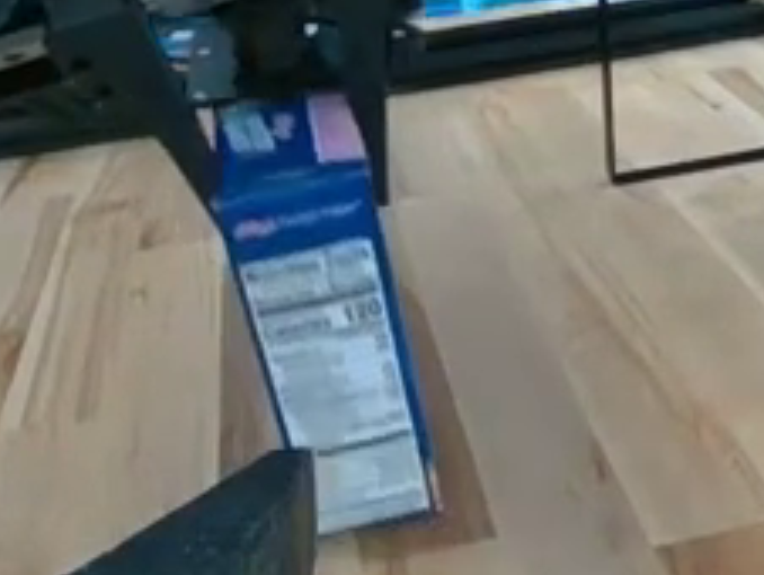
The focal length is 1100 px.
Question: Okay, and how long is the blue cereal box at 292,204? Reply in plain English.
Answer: Maybe 13 cm.

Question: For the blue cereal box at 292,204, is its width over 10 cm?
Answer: no

